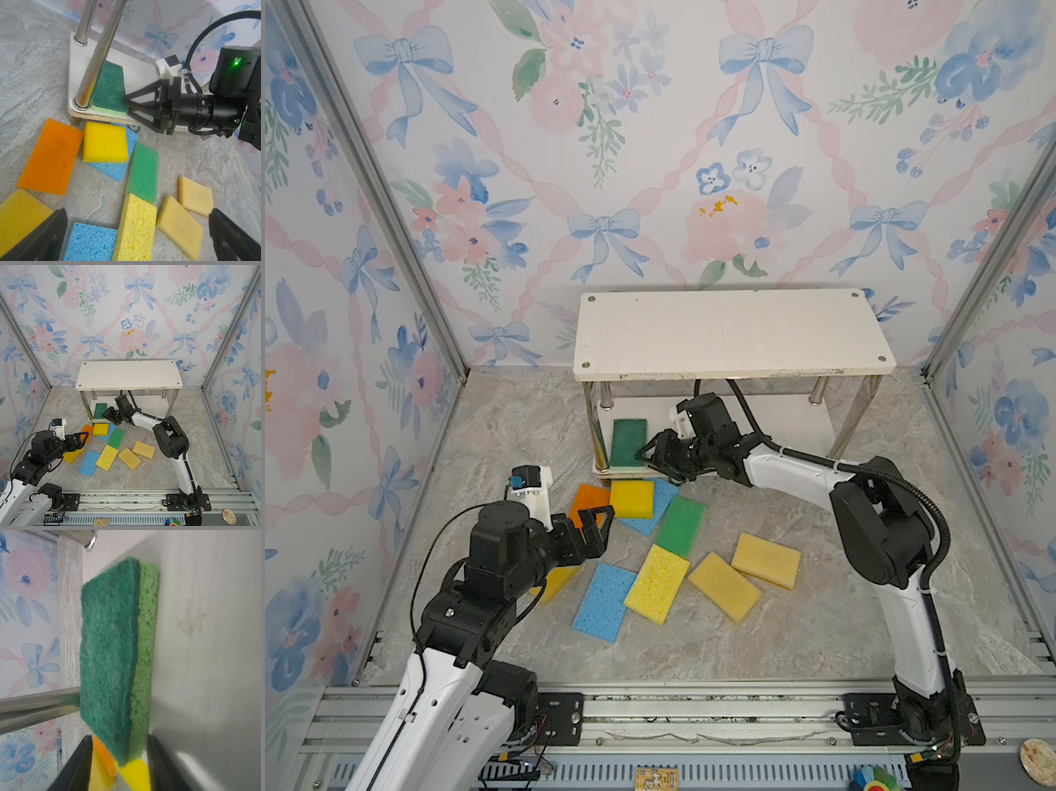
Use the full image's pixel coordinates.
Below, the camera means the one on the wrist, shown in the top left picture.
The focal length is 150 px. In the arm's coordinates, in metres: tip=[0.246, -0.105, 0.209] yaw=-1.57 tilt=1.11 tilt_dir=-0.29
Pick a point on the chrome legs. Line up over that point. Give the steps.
Chrome legs: at (98, 53)
Where the gripper would land: (74, 227)
Error right in the picture ≈ -0.040 m (as if seen from straight overhead; perspective puts the point's pixel right of the landing spot)
Error up in the picture ≈ 0.165 m
Picture right, in the arm's axes = (cos(yaw), sin(yaw)) = (cos(-1.57), sin(-1.57)) = (0.001, -1.000)
Picture up, in the arm's axes = (-sin(yaw), cos(yaw)) = (1.000, 0.001)
Move = error right * picture right + error up * picture up = -0.040 * (0.001, -1.000) + 0.165 * (1.000, 0.001) = (0.165, 0.040) m
New position = tip + move = (0.246, -0.105) + (0.165, 0.040) = (0.411, -0.065) m
Length of the move = sqrt(0.165^2 + 0.040^2) = 0.170 m
Lined up before the move (within 0.02 m)? 0.170 >= 0.02, so no
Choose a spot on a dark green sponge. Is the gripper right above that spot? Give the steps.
Dark green sponge: at (108, 88)
Where the gripper would land: (74, 227)
Error right in the picture ≈ 0.004 m
Error up in the picture ≈ 0.220 m
Picture right, in the arm's axes = (cos(yaw), sin(yaw)) = (cos(-1.57), sin(-1.57)) = (0.001, -1.000)
Picture up, in the arm's axes = (-sin(yaw), cos(yaw)) = (1.000, 0.001)
Move = error right * picture right + error up * picture up = 0.004 * (0.001, -1.000) + 0.220 * (1.000, 0.001) = (0.220, -0.004) m
New position = tip + move = (0.246, -0.105) + (0.220, -0.004) = (0.466, -0.109) m
Length of the move = sqrt(0.220^2 + (-0.004)^2) = 0.220 m
Lined up (within 0.02 m)? 0.220 >= 0.02, so no
